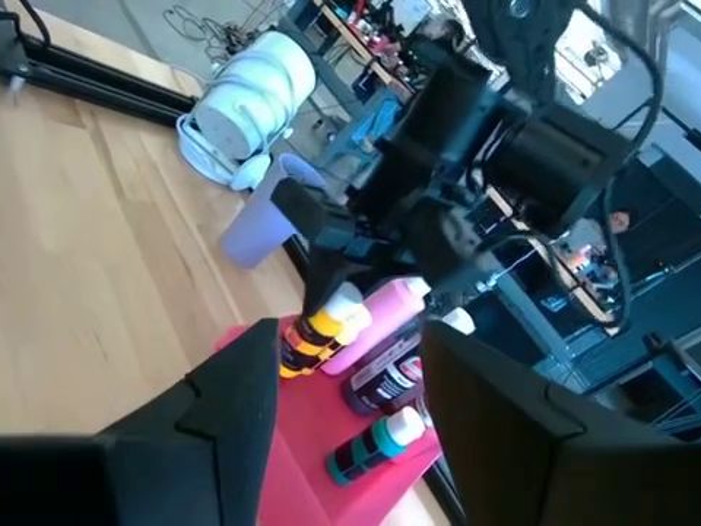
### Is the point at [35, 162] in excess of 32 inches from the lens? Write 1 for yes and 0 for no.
0

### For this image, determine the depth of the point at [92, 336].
14.1 inches

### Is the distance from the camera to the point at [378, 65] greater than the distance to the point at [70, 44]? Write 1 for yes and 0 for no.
1

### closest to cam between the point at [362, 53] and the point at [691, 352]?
The point at [691, 352]

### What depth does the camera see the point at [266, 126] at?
24.2 inches

